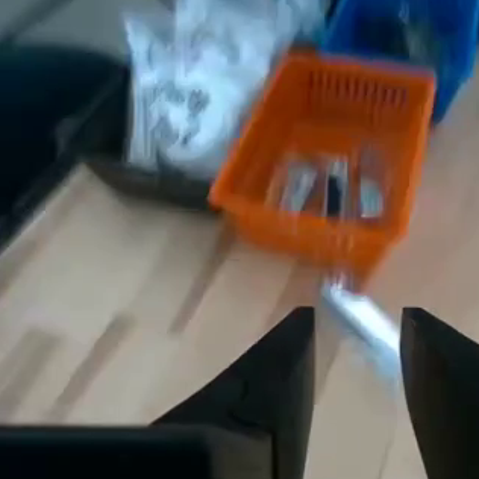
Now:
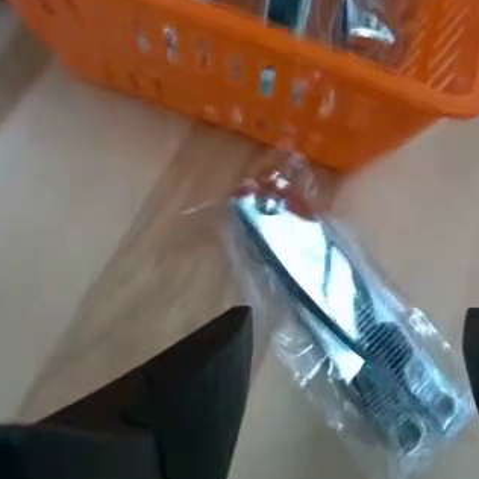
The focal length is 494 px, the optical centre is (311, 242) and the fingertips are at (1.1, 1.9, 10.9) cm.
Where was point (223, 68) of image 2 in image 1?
[309, 239]
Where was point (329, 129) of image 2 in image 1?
[352, 256]
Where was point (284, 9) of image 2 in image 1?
[334, 208]
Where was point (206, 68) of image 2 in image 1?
[302, 240]
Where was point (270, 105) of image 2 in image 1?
[328, 251]
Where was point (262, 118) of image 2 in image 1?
[326, 257]
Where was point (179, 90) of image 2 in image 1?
[291, 248]
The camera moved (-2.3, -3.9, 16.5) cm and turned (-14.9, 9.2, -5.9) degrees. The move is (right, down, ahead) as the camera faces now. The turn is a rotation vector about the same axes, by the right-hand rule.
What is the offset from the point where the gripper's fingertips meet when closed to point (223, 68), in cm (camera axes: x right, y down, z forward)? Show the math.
Same point in image 1: (309, 239)
Lens distortion: small, but the parallax is too slight for a reliable depth
Depth by eye ≈ 10.2 cm
Right of the camera = (x - centre x) * depth / focal length = (223 - 311) * 10.2 / 494 = -1.8 cm
Down from the camera = (y - centre y) * depth / focal length = (68 - 242) * 10.2 / 494 = -3.6 cm
From the fingertips = (right, down, depth) - fingertips = (-1.8, -3.6, 10.2) - (1.1, 1.9, 10.9) = (-2.9, -5.5, -0.7) cm
Would the fingertips close on that exact spot? no
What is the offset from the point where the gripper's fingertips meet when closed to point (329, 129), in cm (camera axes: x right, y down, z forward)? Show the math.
Same point in image 1: (352, 256)
Lens distortion: small
Without the rotation = (352, 256) rotated by (14.9, -9.2, 5.9) degrees = (277, 126)
Shift in x = 277 - 329 = -52 px
Pixels from centre = 277 - 311 = -34 px
Depth = (focal length * move right - pixels from centre * move ahead) / shift = (494 * (-2.3) - (-34) * 16.5) / (-52) = (-1136.2 - (-561)) / (-52) = -575.2 / (-52) = 11.1 cm
Right of the camera = (x - centre x) * depth / focal length = (329 - 311) * 11.1 / 494 = 0.4 cm
Down from the camera = (y - centre y) * depth / focal length = (129 - 242) * 11.1 / 494 = -2.5 cm
From the fingertips = (right, down, depth) - fingertips = (0.4, -2.5, 11.1) - (1.1, 1.9, 10.9) = (-0.7, -4.4, 0.2) cm
Would the fingertips close on that exact spot? no
